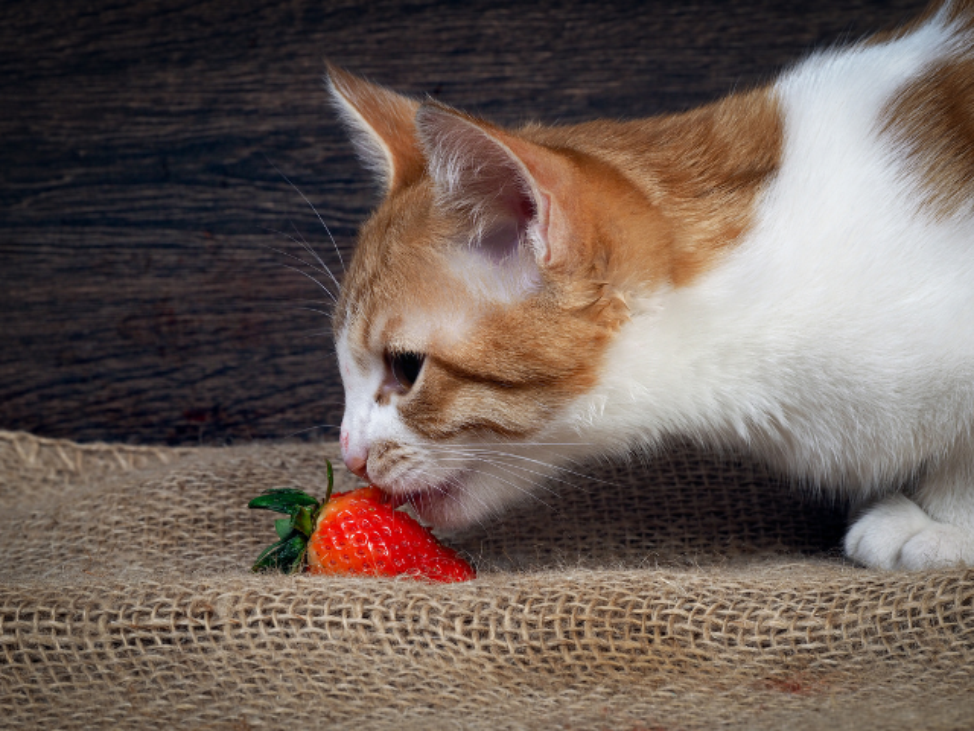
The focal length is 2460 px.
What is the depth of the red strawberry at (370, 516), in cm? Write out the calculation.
Endpoints: (254, 561), (476, 572)
Physical size: about 5.7 cm
Size in the image = sqrt((476 - 254)^2 + (572 - 561)^2) = 222 px
Distance = focal length * physical size / size in the image = 2460 * 5.7 / 222 = 63.2 cm
